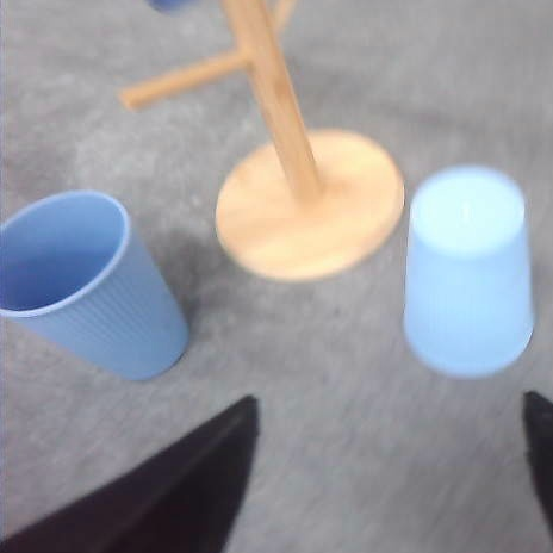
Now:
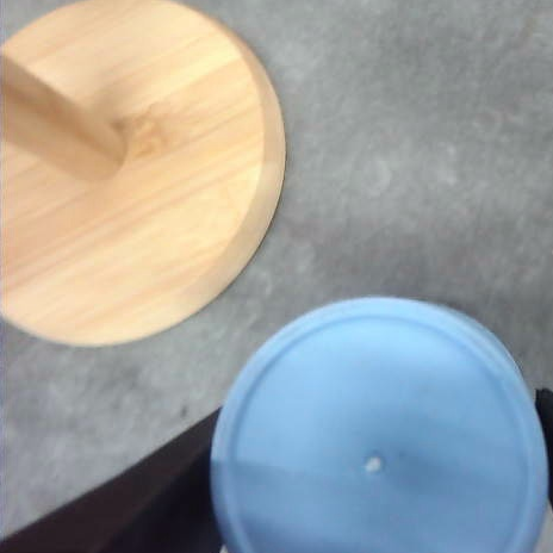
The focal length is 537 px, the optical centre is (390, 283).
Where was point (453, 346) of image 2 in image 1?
[497, 180]
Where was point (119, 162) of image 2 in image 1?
[321, 195]
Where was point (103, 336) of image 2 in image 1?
[298, 272]
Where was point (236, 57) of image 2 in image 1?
[384, 158]
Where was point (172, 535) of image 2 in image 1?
on the gripper
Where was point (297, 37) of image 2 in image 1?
[413, 155]
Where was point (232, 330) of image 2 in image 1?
[368, 275]
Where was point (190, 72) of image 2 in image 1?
[360, 162]
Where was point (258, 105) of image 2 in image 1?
[393, 177]
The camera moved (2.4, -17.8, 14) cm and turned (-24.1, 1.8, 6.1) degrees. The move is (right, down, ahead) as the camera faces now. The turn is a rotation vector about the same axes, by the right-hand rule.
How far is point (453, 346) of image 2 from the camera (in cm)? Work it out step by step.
In image 1: (497, 180)
Lens distortion: small
Without the rotation = (497, 180) rotated by (24.1, -1.8, -6.1) degrees = (472, -104)
Disparity in y = -104 - 346 = -450 px
Pixels from centre = -104 - 283 = -387 px
Depth = (focal length * move down - pixels from centre * move ahead) / disparity = (537 * (-17.8) - (-387) * 14) / (-450) = (-9558.6 - (-5418)) / (-450) = -4140.6 / (-450) = 9.2 cm
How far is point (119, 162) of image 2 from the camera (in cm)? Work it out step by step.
In image 1: (321, 195)
Lens distortion: small
Without the rotation = (321, 195) rotated by (24.1, -1.8, -6.1) degrees = (265, -61)
Disparity in y = -61 - 162 = -223 px
Pixels from centre = -61 - 283 = -344 px
Depth = (focal length * move down - pixels from centre * move ahead) / disparity = (537 * (-17.8) - (-344) * 14) / (-223) = (-9558.6 - (-4816)) / (-223) = -4742.6 / (-223) = 21.3 cm
